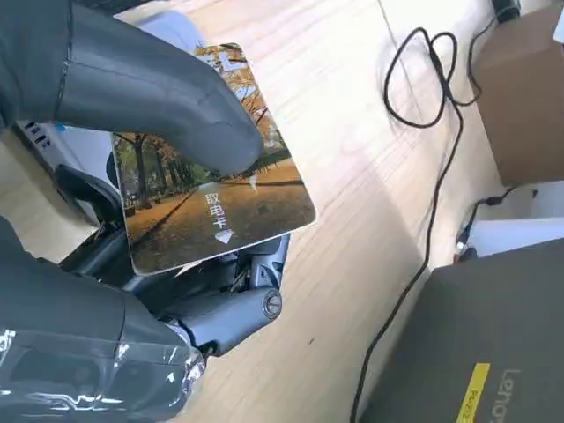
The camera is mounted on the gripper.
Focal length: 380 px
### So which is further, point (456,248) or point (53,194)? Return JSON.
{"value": "point (456,248)"}

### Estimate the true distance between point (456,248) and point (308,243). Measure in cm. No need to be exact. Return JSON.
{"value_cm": 31}

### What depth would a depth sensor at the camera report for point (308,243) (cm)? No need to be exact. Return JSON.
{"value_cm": 34}

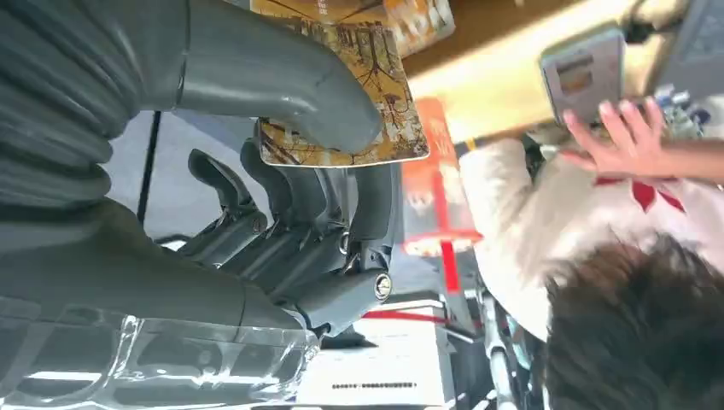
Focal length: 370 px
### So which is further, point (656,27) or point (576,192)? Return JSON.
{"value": "point (576,192)"}

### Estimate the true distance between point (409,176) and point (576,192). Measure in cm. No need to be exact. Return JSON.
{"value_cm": 40}

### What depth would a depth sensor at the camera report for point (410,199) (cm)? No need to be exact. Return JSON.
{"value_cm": 41}

